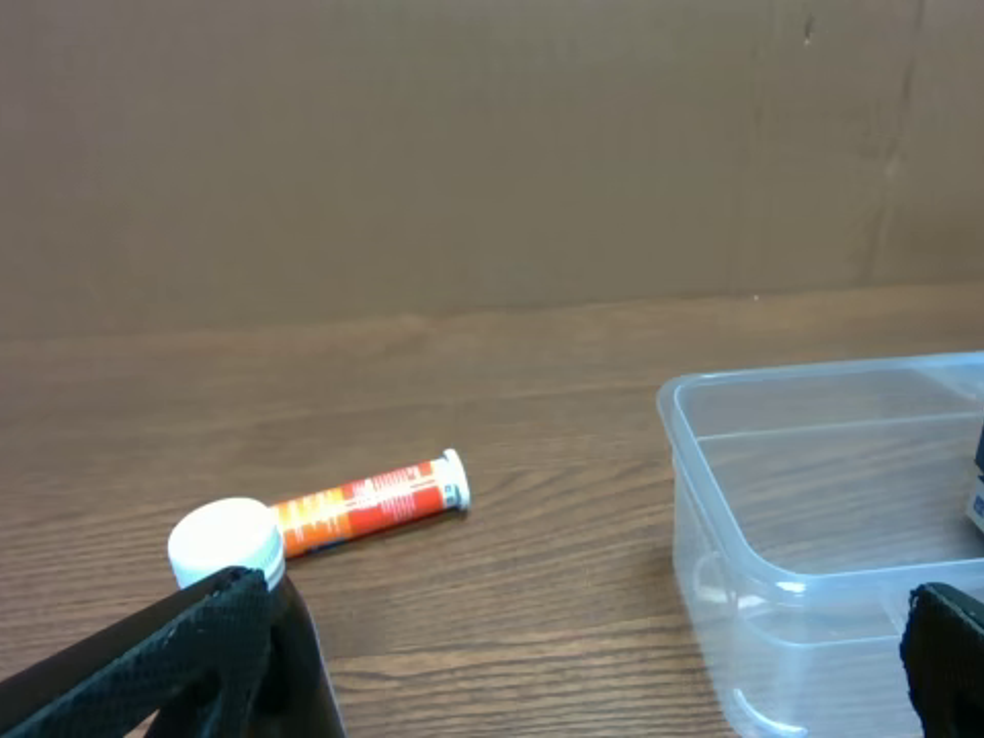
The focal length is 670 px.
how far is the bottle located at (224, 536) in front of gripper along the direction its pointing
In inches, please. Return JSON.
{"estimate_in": 3}
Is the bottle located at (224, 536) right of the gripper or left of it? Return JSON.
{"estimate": "left"}
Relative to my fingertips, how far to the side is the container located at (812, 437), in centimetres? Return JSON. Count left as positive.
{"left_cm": -11}
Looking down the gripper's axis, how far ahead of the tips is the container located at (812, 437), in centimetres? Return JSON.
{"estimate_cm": 21}
